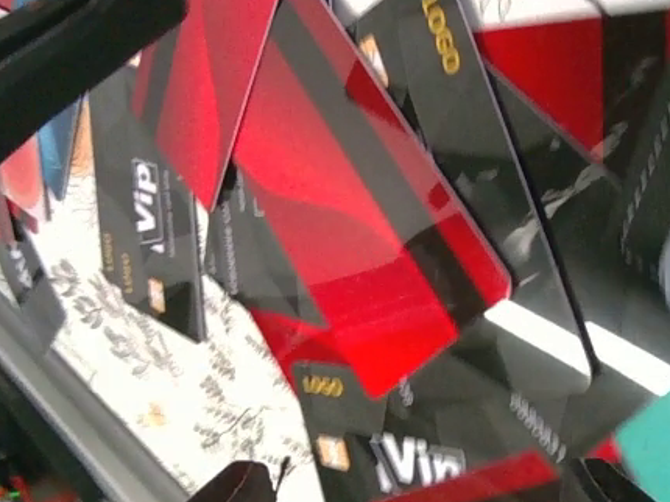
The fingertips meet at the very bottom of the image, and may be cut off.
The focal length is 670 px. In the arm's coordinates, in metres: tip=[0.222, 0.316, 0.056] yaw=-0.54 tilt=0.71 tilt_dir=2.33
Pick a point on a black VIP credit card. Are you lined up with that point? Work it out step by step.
Black VIP credit card: pixel (145, 205)
Spot straight below the gripper: (581, 384)
Error right in the picture: about -0.161 m
Error up in the picture: about 0.016 m
Picture right, in the arm's axes = (cos(yaw), sin(yaw)) = (cos(-0.54), sin(-0.54)) = (0.858, -0.514)
Picture up, in the arm's axes = (-sin(yaw), cos(yaw)) = (0.514, 0.858)
Move = error right * picture right + error up * picture up = -0.161 * (0.858, -0.514) + 0.016 * (0.514, 0.858) = (-0.130, 0.096) m
Goal = tip + move = (0.222, 0.316) + (-0.130, 0.096) = (0.092, 0.412) m
Distance to move = sqrt((-0.130)^2 + 0.096^2) = 0.162 m
Lined up (within 0.02 m)? 0.162 >= 0.02, so no
